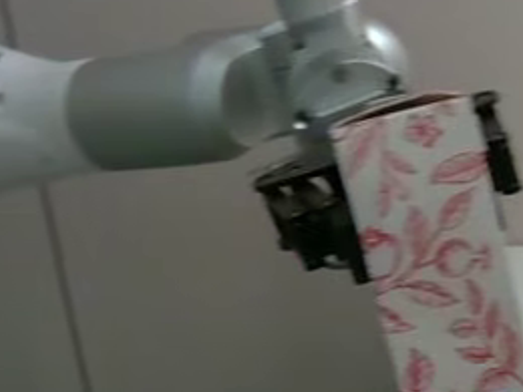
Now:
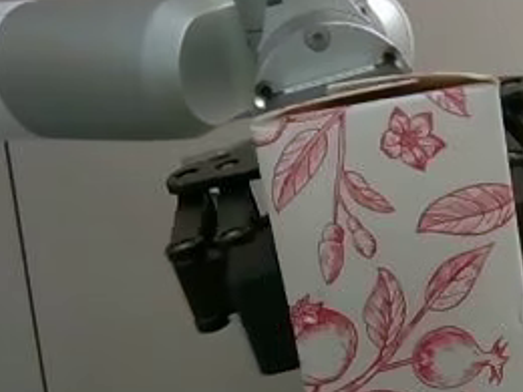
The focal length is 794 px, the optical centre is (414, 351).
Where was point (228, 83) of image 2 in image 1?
[259, 112]
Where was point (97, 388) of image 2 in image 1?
out of view
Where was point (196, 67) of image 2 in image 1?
[233, 101]
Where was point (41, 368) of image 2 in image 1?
[86, 387]
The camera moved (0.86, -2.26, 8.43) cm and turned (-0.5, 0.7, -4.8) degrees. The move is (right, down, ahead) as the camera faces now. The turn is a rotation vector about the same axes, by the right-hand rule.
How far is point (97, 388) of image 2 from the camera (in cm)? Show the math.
Same point in image 1: out of view, so can't triangulate
Depth ≈ 107.0 cm
